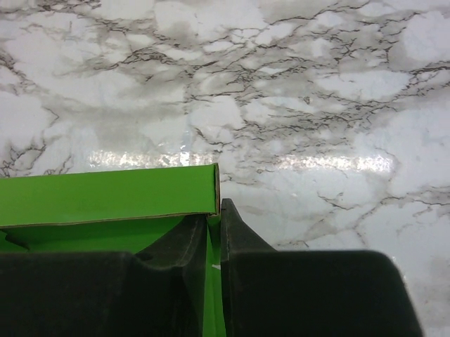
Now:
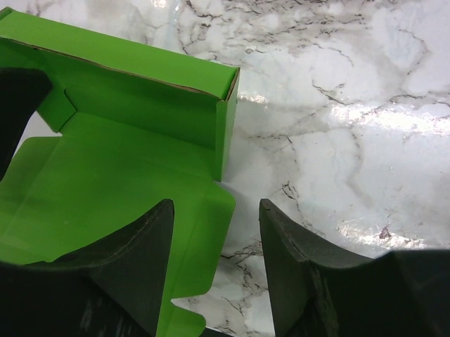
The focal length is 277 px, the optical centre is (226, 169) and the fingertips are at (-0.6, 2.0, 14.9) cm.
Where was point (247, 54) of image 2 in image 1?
[259, 174]
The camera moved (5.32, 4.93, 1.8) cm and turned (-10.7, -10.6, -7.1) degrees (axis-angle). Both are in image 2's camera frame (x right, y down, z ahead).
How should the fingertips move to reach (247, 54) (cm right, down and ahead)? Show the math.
Match in image 1: (259, 174)
Lens distortion: small
Corrected for the turn = (259, 174) rotated by (10.7, 10.6, 7.1) degrees = (316, 129)
Shift in y = 129 - 54 = 75 px
Pixels from centre = 129 - 169 = -40 px
Depth = (focal length * move down - pixels from centre * move ahead) / shift = (277 * 4.93 - (-40) * 1.8) / 75 = (1365.61 - (-72)) / 75 = 1437.61 / 75 = 19.2 cm
Right of the camera = (x - centre x) * depth / focal length = (247 - 226) * 19.2 / 277 = 1.5 cm
Down from the camera = (y - centre y) * depth / focal length = (54 - 169) * 19.2 / 277 = -8.0 cm
Offset = (right, down, depth) - fingertips = (1.5, -8.0, 19.2) - (-0.6, 2.0, 14.9) = (2.1, -10.0, 4.3) cm
Would the fingertips close on that exact spot? no
